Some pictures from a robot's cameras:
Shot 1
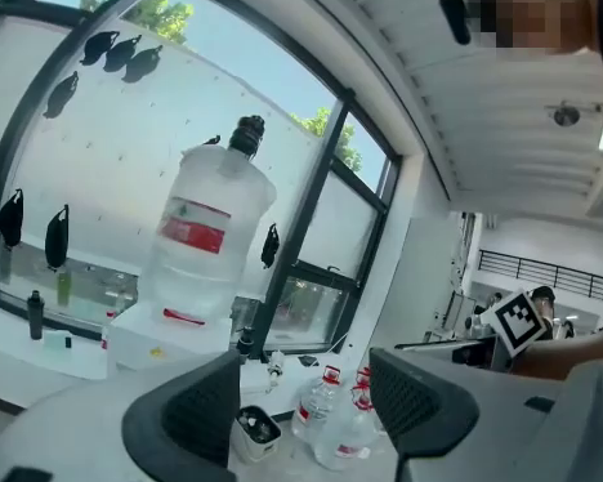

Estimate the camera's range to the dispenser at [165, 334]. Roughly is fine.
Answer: 369 millimeters
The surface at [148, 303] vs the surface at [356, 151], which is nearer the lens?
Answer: the surface at [148, 303]
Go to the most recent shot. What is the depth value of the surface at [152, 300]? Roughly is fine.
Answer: 401 millimeters
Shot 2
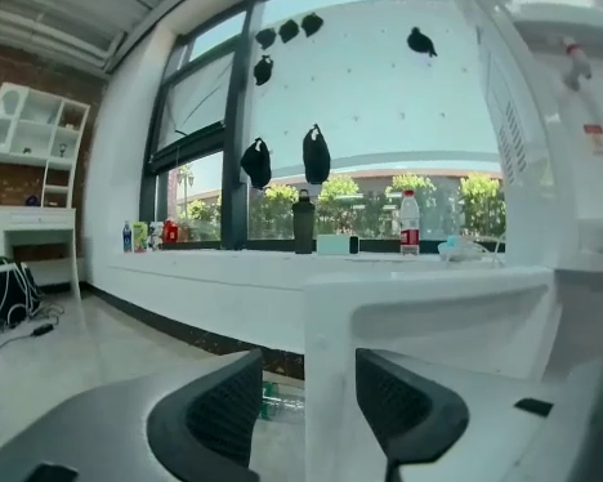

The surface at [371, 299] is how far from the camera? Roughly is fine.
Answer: 112 millimeters
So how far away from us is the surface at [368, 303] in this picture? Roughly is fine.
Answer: 112 millimeters
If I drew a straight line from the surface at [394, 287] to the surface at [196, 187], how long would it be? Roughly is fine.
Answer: 1325 millimeters
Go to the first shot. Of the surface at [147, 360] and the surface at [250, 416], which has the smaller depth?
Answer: the surface at [147, 360]
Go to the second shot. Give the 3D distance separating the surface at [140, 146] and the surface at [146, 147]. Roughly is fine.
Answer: 43 millimeters
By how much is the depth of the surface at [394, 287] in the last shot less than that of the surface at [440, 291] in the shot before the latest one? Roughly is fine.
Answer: 1162 millimeters
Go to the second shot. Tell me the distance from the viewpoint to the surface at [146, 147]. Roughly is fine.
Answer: 1252 millimeters
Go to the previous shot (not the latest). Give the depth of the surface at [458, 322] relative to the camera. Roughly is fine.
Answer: 1628 millimeters
